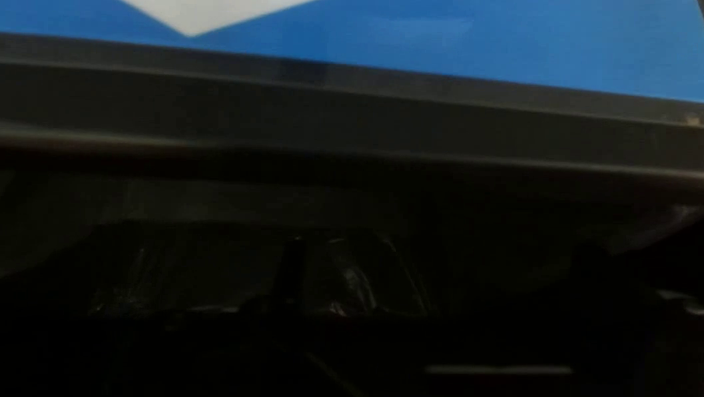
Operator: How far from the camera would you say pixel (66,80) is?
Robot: 10.4 centimeters
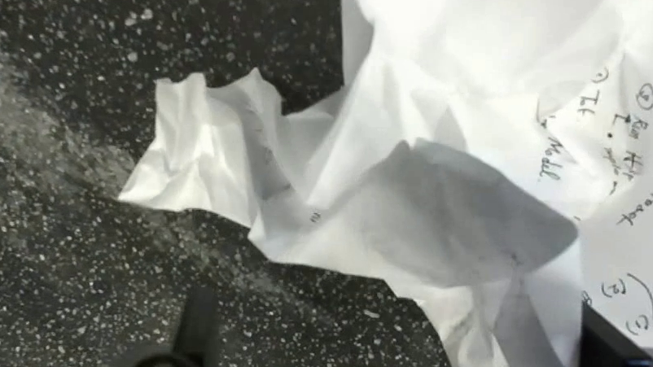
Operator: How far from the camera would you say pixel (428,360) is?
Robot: 26.2 centimeters
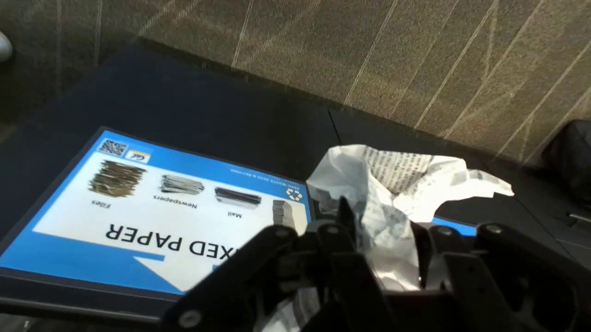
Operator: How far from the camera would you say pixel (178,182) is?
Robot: 41.0 centimeters
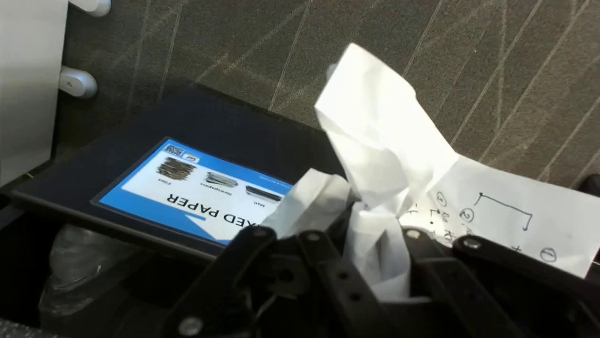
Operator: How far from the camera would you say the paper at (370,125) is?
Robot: 13.6 centimeters
